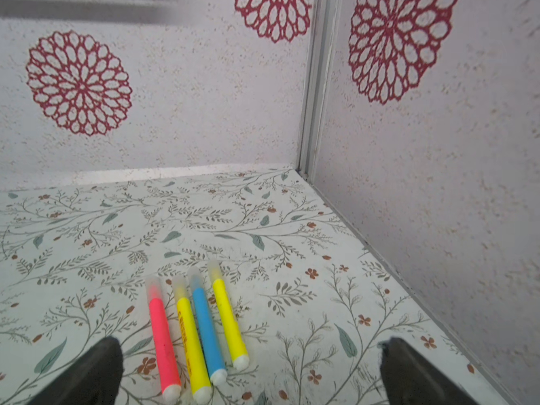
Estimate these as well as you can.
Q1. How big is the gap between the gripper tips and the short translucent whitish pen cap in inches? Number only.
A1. 9.8

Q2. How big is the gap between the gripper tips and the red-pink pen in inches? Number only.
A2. 7.7

